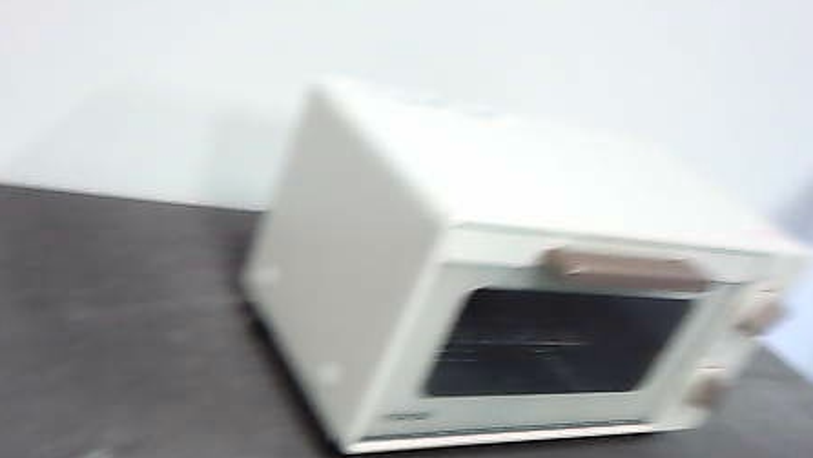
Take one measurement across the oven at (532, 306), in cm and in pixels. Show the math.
True size ≈ 39.3 cm
Edge pixels: (251, 247), (751, 352)
Apparent size = √((751 - 251)² + (352 - 247)²) = 511 px
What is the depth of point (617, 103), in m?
0.93
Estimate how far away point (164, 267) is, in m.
0.68
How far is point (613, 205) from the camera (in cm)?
53.9
